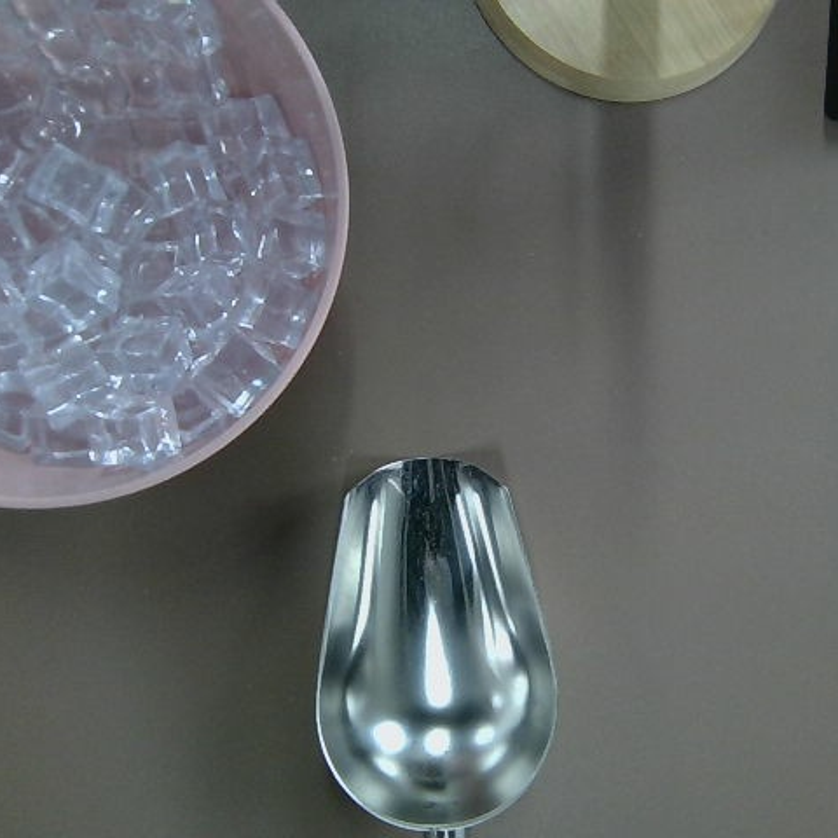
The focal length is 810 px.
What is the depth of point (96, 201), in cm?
30.1
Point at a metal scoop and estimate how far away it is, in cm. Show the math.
Pixel: (435, 680)
Opposite edges: (323, 647), (547, 647)
Apparent size = 547 - 323 = 224 px
Physical size ≈ 9.2 cm
Distance from the camera = focal length × physical size / apparent size = 810 × 9.2 / 224 = 33.3 cm
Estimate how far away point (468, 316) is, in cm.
36.6
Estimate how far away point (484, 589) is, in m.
0.342
